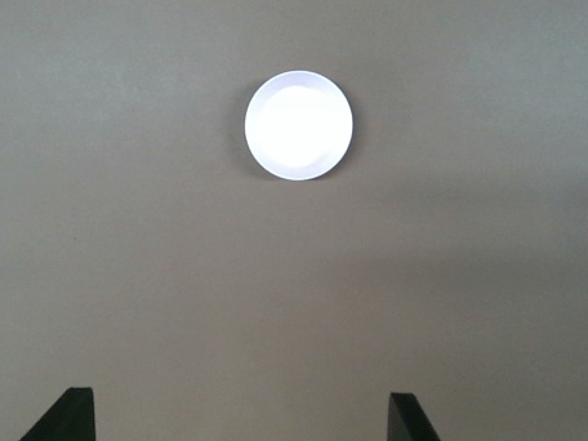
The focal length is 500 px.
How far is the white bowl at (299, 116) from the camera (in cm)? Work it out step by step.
Actual span ≈ 12.2 cm
Opposite edges: (298, 71), (298, 179)
Span in the image = 179 - 71 = 108 px
Depth = focal length · actual span / span in the image = 500 · 12.2 / 108 = 56.5 cm
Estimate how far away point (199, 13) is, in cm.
57.9
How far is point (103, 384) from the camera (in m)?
0.68
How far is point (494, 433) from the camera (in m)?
0.67
